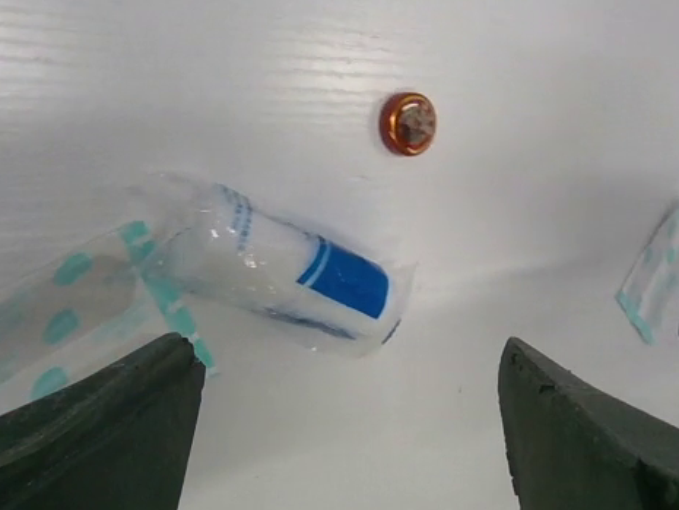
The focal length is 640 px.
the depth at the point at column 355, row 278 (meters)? 0.234 meters or so.
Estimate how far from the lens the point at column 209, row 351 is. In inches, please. That's 9.3 inches.
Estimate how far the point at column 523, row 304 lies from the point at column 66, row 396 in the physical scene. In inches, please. I'd say 10.9 inches.
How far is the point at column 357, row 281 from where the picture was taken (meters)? Somewhere near 0.234 meters.
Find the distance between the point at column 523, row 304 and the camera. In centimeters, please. 33.9 centimeters, roughly.
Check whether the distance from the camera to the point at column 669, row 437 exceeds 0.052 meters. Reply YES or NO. YES
